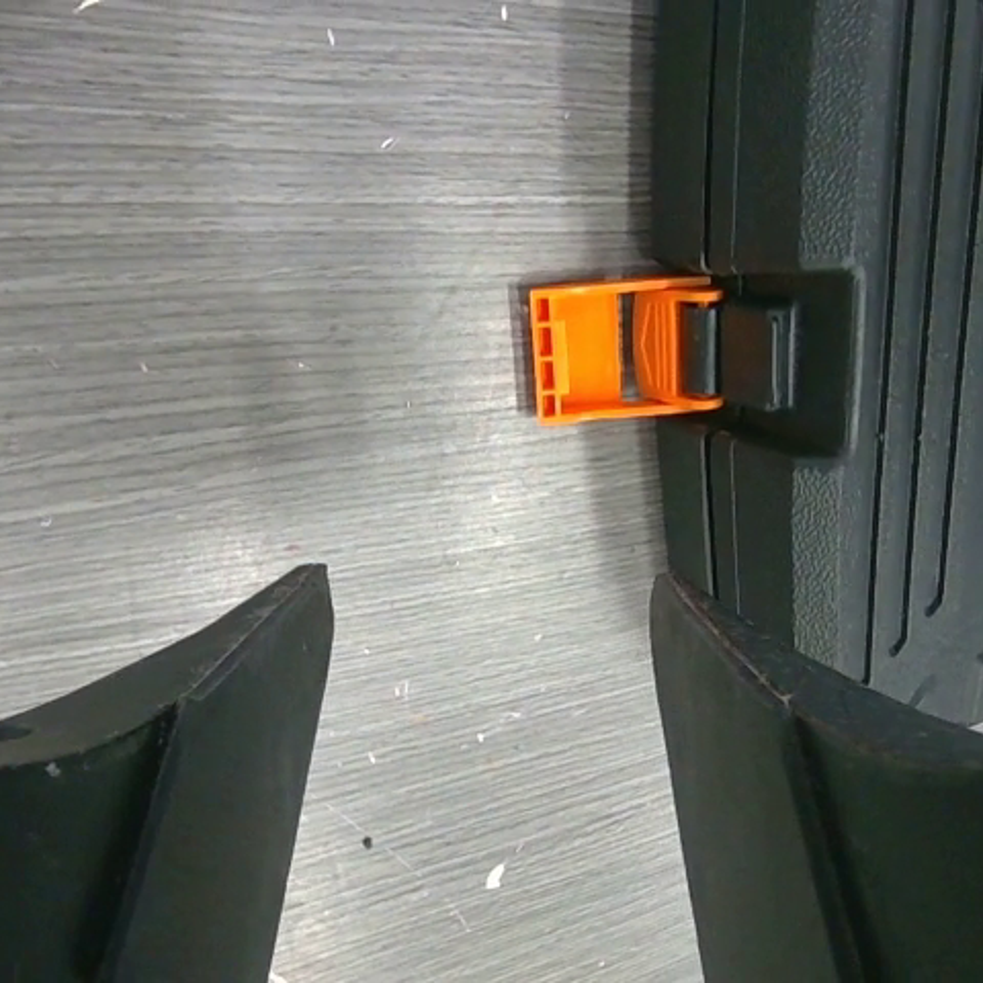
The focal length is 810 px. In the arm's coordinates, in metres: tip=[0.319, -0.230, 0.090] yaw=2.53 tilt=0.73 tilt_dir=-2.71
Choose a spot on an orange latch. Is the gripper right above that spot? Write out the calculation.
Orange latch: pixel (578, 338)
Where the gripper would land: (377, 492)
Offset right in the image ~ 0.052 m
Offset up in the image ~ 0.040 m
Image right, in the arm's axes = (cos(yaw), sin(yaw)) = (cos(2.53), sin(2.53)) = (-0.819, 0.574)
Image up, in the arm's axes = (-sin(yaw), cos(yaw)) = (-0.574, -0.819)
Move = offset right * image right + offset up * image up = 0.052 * (-0.819, 0.574) + 0.040 * (-0.574, -0.819) = (-0.066, -0.003) m
New position = tip + move = (0.319, -0.230) + (-0.066, -0.003) = (0.253, -0.233) m
Length of the move = sqrt((-0.066)**2 + (-0.003)**2) = 0.066 m
Lined up (within 0.02 m)? 0.066 >= 0.02, so no
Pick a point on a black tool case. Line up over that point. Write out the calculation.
Black tool case: pixel (920, 173)
Where the gripper would land: (377, 492)
Offset right in the image ~ 0.101 m
Offset up in the image ~ 0.079 m
Image right, in the arm's axes = (cos(yaw), sin(yaw)) = (cos(2.53), sin(2.53)) = (-0.819, 0.574)
Image up, in the arm's axes = (-sin(yaw), cos(yaw)) = (-0.574, -0.819)
Move = offset right * image right + offset up * image up = 0.101 * (-0.819, 0.574) + 0.079 * (-0.574, -0.819) = (-0.128, -0.007) m
New position = tip + move = (0.319, -0.230) + (-0.128, -0.007) = (0.191, -0.237) m
Length of the move = sqrt((-0.128)**2 + (-0.007)**2) = 0.128 m
Lined up to begin with (within 0.02 m)? 0.128 >= 0.02, so no
